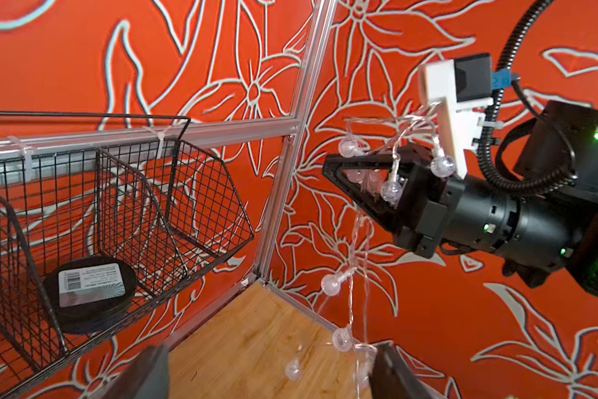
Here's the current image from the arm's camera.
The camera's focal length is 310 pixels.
Question: To blur out the labelled black disc for privacy, which half of the image should I blur, right or left?
A: right
B: left
Answer: B

Question: A list of the two items meant to run from right to left was accidentally written left to right. Which item heads that mistaken list, the labelled black disc or the bulb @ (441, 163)?
A: the labelled black disc
B: the bulb
Answer: A

Question: If the bulb gets towed away from the middle of the image, which side goes first, left or right?
A: right
B: left
Answer: A

Question: If a gradient fades the image to black at its top edge, which of the labelled black disc or the bulb would be dimmed more?
A: the bulb
B: the labelled black disc
Answer: A

